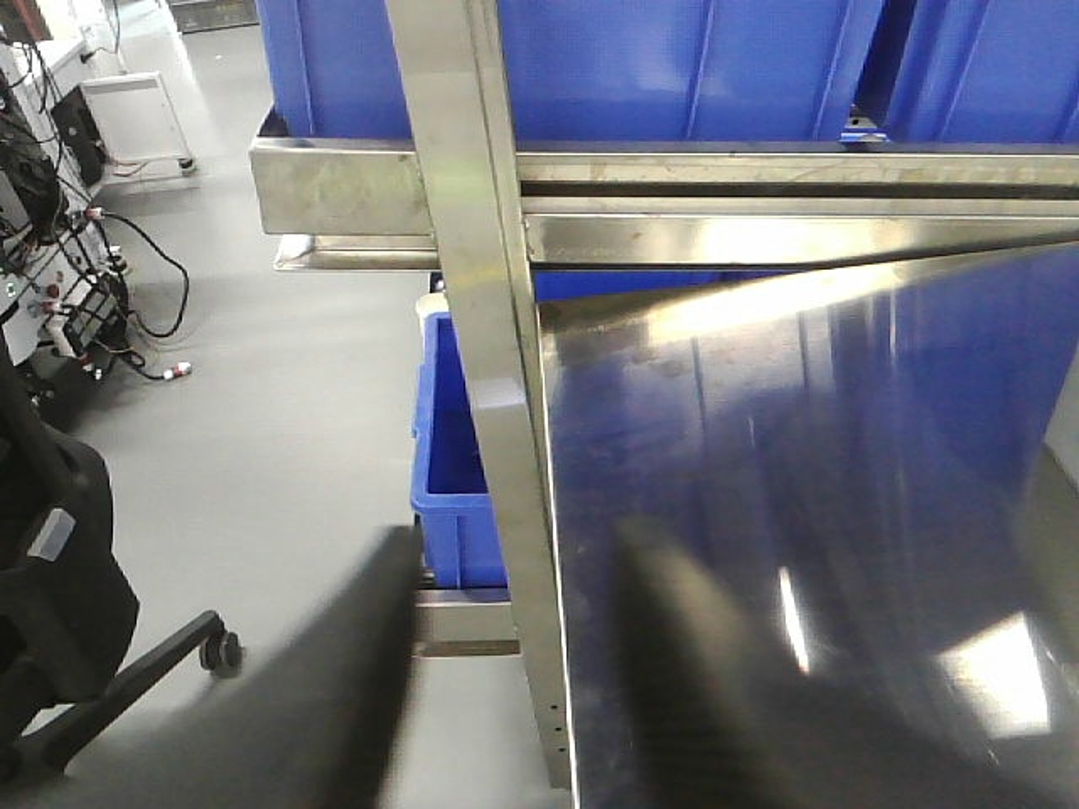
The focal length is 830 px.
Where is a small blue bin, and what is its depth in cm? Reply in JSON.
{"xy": [450, 501], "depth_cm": 88.9}
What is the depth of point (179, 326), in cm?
218.9
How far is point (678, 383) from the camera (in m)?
0.536
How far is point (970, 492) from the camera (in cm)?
43.7
